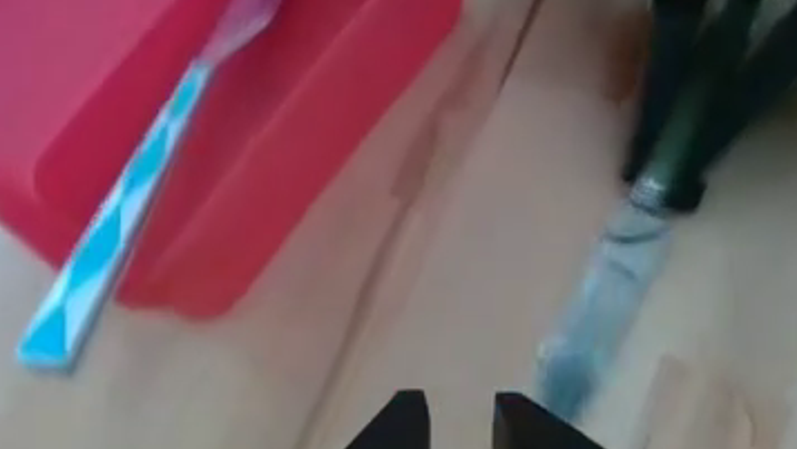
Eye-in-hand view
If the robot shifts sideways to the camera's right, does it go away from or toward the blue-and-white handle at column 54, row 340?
Away from.

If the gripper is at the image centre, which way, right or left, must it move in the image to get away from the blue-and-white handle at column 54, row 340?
Right.

